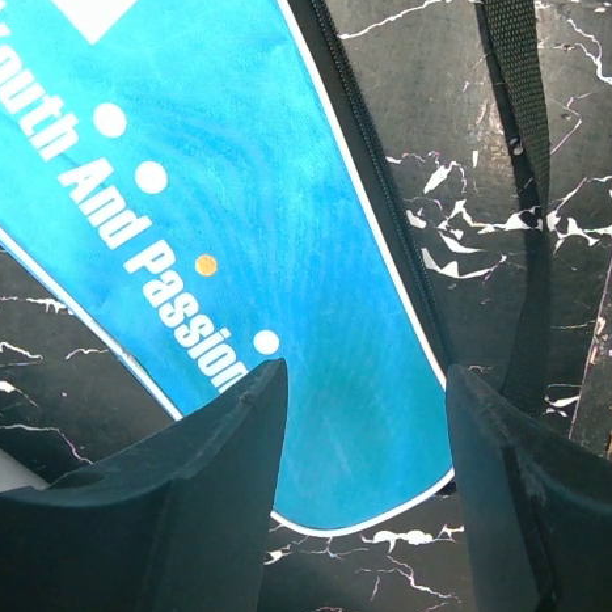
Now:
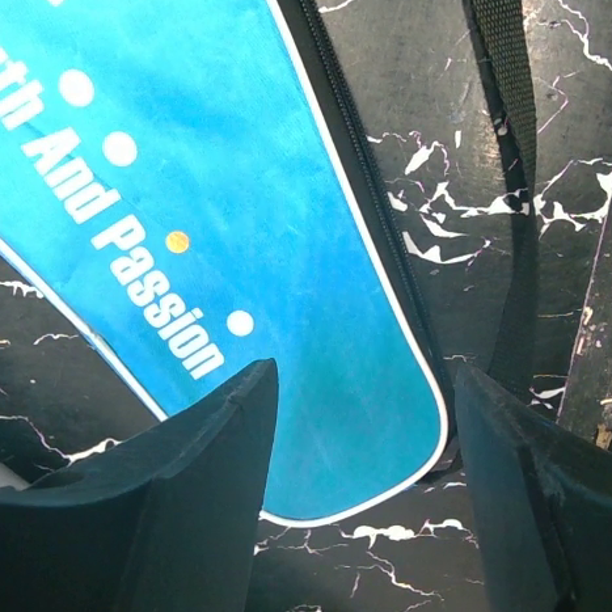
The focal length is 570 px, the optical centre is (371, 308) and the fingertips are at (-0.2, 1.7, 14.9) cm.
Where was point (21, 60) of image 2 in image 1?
[57, 95]
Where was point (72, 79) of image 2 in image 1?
[106, 112]
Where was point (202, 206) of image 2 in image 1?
[229, 231]
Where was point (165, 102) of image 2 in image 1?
[194, 133]
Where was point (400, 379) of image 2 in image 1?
[418, 391]
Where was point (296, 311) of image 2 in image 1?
[320, 329]
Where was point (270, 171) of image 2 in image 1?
[295, 196]
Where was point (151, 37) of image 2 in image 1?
[183, 72]
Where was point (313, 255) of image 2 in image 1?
[335, 274]
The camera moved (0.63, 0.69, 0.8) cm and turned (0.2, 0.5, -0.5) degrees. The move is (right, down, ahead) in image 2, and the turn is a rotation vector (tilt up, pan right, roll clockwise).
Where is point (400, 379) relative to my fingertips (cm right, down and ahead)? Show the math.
Same point in image 1: (418, 391)
Lens distortion: small
Corrected for the turn = (418, 391) rotated by (-0.2, -0.5, 0.5) degrees = (412, 393)
Parallax in y = 393 − 379 = 14 px
Pixels from centre = 393 − 308 = 85 px
Depth = (focal length × move down − pixels from centre × move ahead) / parallax = (570 × 0.69 − 85 × 0.8) / 14 = (393.3 − 68) / 14 = 325.3 / 14 = 23.2 cm
Right of the camera = (x − centre x) × depth / focal length = (400 − 371) × 23.2 / 570 = 1.2 cm
Down from the camera = (y − centre y) × depth / focal length = (379 − 308) × 23.2 / 570 = 2.9 cm
From the fingertips = (right, down, depth) − fingertips = (1.2, 2.9, 23.2) − (-0.2, 1.7, 14.9) = (1.4, 1.2, 8.3) cm
Would the fingertips close on that exact spot? no
